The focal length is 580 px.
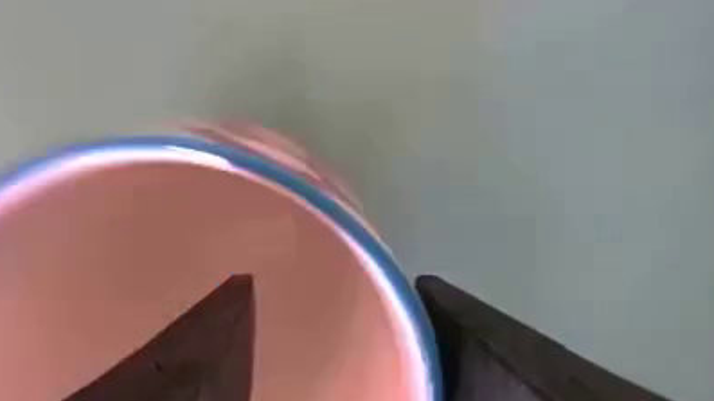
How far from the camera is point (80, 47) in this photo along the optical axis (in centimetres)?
16.1

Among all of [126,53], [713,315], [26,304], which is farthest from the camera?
[713,315]

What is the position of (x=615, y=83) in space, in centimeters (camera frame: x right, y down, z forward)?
(7.3, -3.4, 17.7)

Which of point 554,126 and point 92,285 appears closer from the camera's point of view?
point 92,285

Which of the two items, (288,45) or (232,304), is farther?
(288,45)

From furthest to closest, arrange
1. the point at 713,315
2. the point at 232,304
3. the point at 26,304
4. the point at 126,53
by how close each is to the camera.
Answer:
the point at 713,315 → the point at 126,53 → the point at 26,304 → the point at 232,304

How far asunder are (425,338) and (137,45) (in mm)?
122

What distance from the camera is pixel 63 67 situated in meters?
0.16

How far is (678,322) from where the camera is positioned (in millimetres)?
196

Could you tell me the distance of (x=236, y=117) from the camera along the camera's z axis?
16.9cm

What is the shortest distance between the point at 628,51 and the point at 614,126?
0.02 meters

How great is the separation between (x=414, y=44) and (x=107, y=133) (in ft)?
0.31

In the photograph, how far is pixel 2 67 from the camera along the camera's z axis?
0.525ft

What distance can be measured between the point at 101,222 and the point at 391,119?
3.50 inches

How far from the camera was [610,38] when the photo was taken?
17.4 centimetres

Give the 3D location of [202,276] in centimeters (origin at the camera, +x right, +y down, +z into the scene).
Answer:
(-3.8, 1.8, 13.9)

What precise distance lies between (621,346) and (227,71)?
150 mm

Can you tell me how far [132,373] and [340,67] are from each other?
0.12 meters

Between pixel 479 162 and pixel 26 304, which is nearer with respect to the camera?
pixel 26 304

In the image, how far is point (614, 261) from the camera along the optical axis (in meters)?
0.19

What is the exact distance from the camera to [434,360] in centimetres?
9.0

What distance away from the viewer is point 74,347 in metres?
0.12

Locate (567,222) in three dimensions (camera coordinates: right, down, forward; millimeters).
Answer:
(63, 7, 185)
